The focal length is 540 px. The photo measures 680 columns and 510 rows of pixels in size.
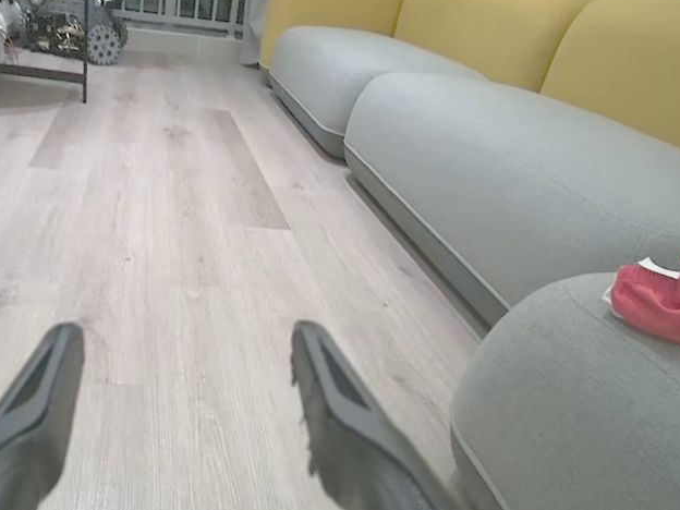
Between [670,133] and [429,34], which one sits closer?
[670,133]

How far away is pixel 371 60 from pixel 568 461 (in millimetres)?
1630

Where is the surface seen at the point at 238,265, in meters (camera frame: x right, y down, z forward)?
(-0.230, 0.022, 1.200)

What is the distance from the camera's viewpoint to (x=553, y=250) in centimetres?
97.6

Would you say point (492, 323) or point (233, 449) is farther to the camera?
point (492, 323)

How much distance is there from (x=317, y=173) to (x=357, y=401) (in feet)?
5.930

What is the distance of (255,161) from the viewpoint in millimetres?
1852

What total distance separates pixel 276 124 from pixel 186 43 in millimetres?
1658

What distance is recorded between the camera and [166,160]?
1.693m

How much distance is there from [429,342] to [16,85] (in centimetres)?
209.6

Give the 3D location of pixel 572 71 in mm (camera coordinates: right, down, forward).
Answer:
(696, -566, 1865)

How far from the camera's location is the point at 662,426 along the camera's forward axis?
19.84 inches

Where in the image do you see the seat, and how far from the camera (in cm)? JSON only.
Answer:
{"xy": [651, 464], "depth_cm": 49.9}

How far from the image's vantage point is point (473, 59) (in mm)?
2291

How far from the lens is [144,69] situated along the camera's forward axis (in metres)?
2.878

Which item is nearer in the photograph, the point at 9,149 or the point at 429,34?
the point at 9,149

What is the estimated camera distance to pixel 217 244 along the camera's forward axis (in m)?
1.264

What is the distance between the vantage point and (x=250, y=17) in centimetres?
354.6
